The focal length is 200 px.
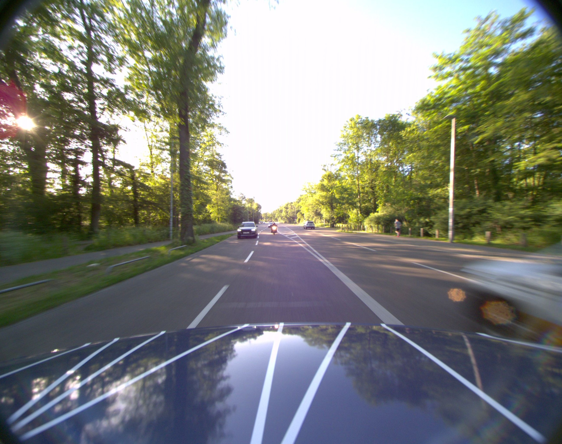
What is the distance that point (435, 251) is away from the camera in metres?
10.5

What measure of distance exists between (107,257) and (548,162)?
77.6ft

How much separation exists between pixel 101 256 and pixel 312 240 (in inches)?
539

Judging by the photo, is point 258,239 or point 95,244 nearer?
point 95,244

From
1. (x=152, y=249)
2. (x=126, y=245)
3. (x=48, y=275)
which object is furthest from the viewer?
(x=126, y=245)

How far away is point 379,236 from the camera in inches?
804

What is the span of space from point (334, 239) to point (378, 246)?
515 centimetres

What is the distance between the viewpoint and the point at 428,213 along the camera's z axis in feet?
57.6

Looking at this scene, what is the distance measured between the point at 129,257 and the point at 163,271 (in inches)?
130

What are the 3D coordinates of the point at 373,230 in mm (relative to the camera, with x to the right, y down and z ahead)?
(12857, 922, 27652)

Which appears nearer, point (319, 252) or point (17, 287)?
point (17, 287)

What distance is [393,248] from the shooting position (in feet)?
37.9

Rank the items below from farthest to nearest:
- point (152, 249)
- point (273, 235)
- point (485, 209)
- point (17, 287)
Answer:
point (273, 235)
point (485, 209)
point (152, 249)
point (17, 287)

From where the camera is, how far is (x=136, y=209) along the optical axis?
68.2ft

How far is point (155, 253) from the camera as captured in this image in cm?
999

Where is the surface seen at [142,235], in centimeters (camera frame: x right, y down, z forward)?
(-1001, 80, 1418)

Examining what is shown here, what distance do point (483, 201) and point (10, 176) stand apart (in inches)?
1650

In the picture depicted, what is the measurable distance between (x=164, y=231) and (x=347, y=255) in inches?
582

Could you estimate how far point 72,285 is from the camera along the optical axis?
560 centimetres

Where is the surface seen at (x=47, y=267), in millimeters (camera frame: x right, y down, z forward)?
(-8714, 1609, 7323)

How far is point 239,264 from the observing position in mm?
8188

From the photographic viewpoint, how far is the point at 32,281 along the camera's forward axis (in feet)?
18.3

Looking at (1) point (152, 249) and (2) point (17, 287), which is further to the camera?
(1) point (152, 249)
